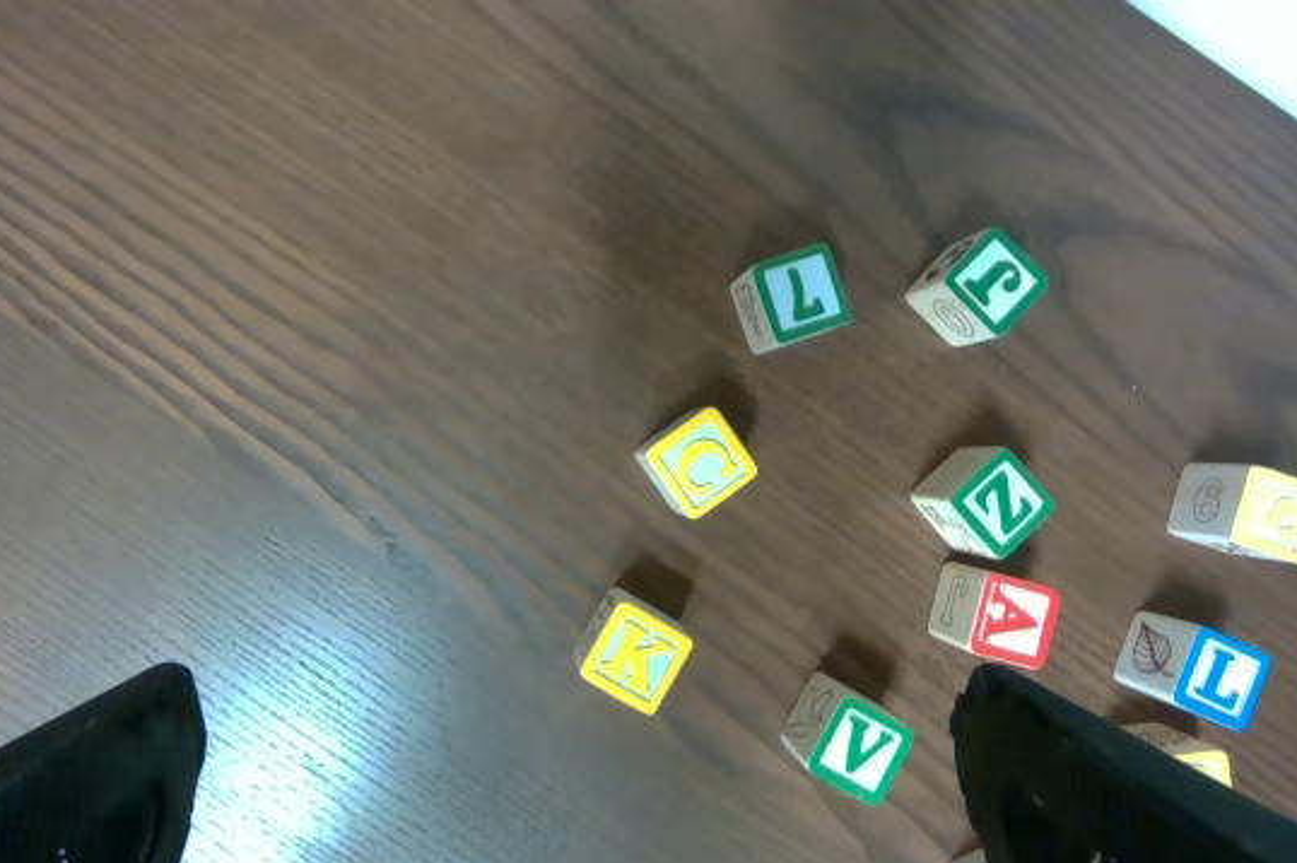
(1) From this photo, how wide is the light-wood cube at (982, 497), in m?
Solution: About 0.039 m.
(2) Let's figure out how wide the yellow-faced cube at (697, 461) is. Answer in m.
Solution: About 0.033 m.
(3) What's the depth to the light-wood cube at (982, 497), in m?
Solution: About 0.281 m.
